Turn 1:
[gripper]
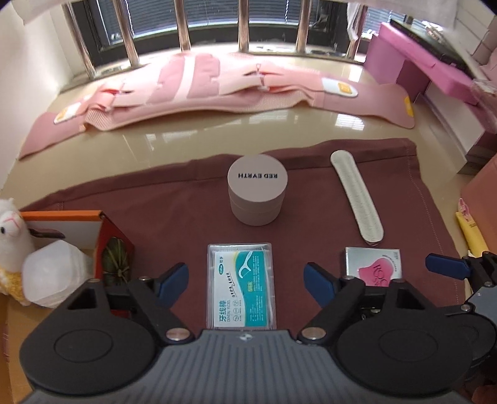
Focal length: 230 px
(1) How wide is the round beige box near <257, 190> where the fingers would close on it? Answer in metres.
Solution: ~0.051 m
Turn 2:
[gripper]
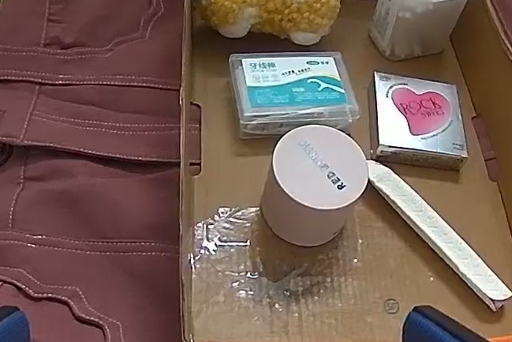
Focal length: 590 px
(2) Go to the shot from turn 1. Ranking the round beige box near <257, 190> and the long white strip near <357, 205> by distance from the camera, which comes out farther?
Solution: the long white strip
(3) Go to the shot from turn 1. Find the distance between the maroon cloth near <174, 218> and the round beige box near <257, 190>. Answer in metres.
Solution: ~0.095 m
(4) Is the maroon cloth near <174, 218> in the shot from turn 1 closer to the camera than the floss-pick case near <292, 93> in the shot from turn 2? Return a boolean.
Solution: true
